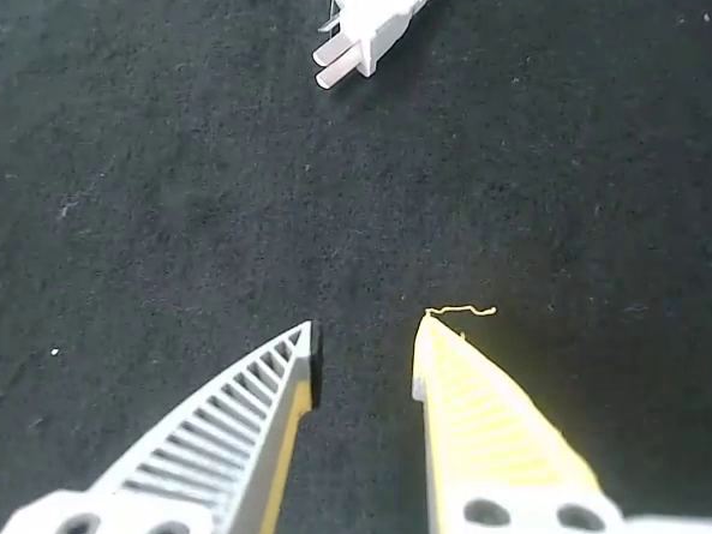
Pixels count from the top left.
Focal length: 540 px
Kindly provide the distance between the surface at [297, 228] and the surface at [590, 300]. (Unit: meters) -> approx 0.088 meters
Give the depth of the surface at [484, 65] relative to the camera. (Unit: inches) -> I'd estimate 7.0 inches.
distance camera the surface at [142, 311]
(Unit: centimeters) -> Approximately 17.5 centimeters.
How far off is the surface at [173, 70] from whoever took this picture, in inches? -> 7.9 inches or so.
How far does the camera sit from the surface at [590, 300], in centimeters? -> Depth: 15.1 centimeters.
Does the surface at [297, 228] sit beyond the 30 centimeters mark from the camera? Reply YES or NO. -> NO
